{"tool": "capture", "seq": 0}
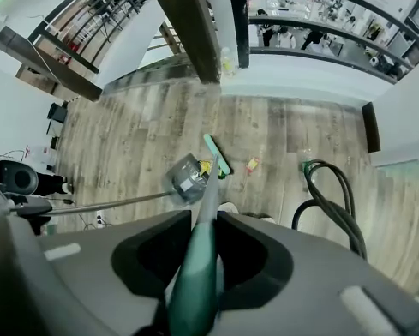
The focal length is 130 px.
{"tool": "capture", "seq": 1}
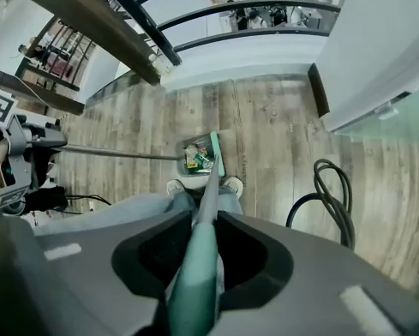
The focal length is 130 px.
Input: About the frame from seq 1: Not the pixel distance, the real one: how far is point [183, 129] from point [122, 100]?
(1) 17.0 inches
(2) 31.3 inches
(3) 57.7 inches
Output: 2
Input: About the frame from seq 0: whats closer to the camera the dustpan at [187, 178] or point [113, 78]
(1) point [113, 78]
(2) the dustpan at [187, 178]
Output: 2
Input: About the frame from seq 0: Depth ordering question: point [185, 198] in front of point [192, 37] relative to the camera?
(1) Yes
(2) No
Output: 2
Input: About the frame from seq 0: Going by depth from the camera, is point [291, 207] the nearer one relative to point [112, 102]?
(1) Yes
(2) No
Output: 1
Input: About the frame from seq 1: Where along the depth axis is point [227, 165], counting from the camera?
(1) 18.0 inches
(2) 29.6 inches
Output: 2
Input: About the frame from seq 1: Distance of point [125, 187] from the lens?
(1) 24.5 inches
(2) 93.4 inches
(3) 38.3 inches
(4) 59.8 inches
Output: 3
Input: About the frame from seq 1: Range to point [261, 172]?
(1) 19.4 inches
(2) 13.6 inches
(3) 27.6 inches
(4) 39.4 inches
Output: 3
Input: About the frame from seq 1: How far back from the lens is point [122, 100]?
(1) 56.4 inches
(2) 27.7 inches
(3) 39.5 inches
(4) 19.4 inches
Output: 3
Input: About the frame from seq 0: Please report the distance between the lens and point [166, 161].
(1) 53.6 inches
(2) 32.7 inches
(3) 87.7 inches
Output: 2
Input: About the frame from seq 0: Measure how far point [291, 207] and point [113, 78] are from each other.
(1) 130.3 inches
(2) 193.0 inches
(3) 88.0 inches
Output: 3
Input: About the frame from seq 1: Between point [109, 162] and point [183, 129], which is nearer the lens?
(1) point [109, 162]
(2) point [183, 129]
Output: 2
